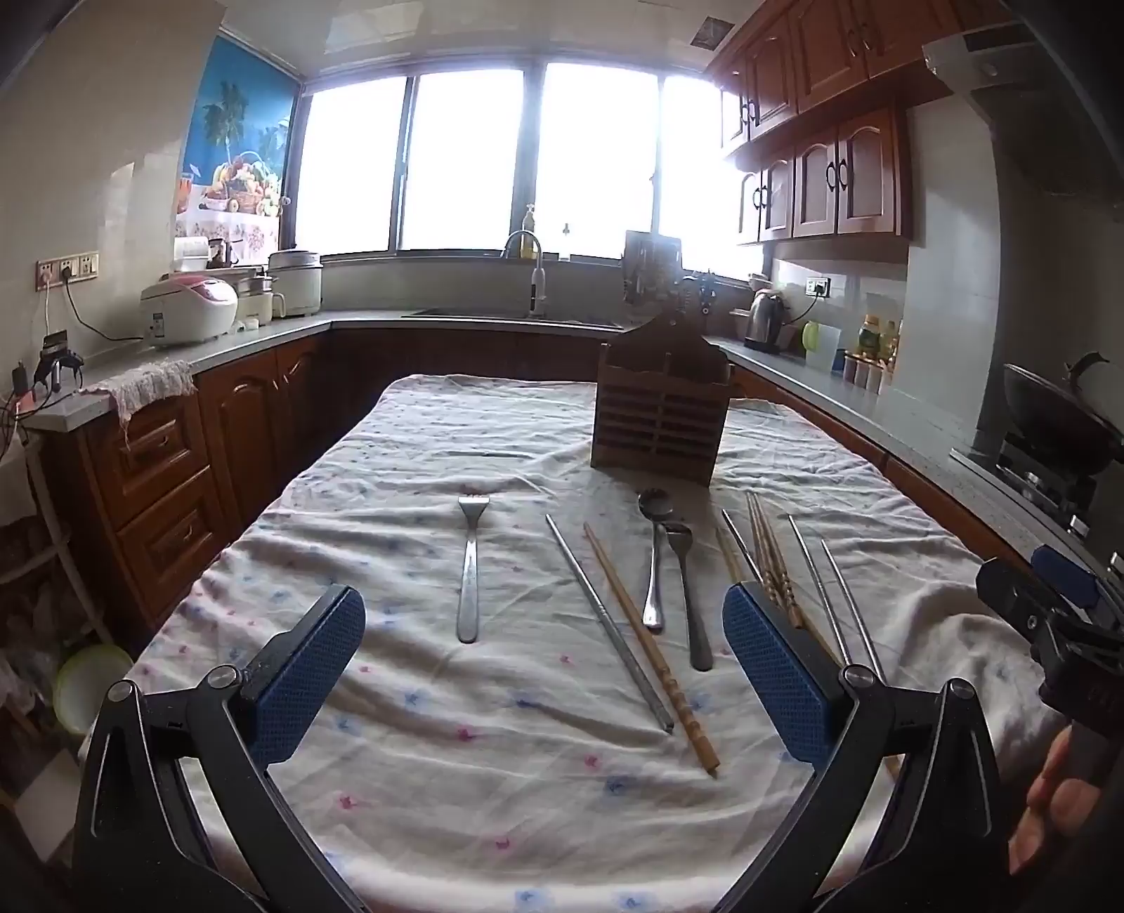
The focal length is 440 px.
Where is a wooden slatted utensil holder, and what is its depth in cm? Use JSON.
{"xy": [665, 388], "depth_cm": 44.6}
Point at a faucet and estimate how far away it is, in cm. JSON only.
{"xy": [540, 274], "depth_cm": 175.7}
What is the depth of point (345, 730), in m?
0.17
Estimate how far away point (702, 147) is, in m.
1.75
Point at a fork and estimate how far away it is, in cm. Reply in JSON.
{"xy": [474, 505], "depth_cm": 37.6}
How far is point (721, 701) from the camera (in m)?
0.20
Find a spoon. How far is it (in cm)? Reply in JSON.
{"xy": [653, 502], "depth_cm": 40.3}
